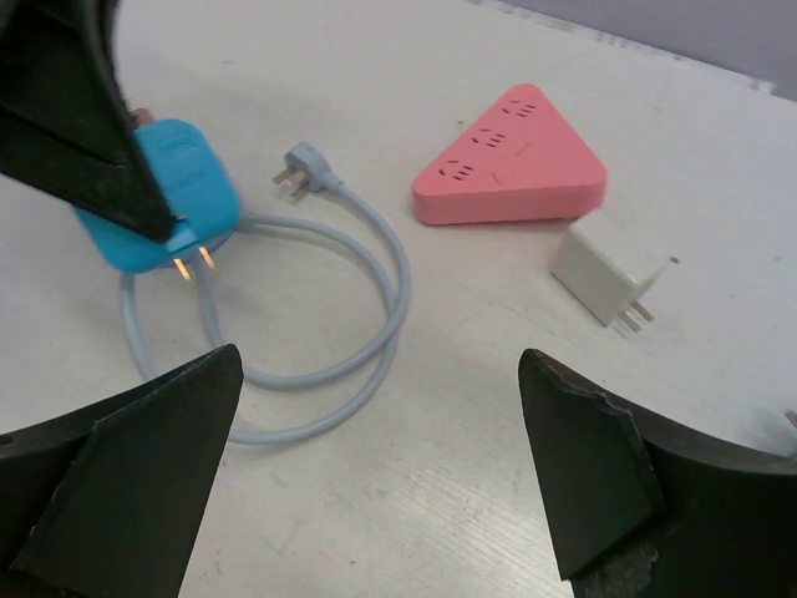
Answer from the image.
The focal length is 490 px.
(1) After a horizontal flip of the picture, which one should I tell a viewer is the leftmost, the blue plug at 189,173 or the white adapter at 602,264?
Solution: The white adapter.
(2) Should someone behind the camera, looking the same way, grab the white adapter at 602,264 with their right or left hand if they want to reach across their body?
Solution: Left.
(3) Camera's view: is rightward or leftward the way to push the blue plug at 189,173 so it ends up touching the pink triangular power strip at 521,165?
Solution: Rightward.
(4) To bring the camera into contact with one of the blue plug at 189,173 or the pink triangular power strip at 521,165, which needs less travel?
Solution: The blue plug.
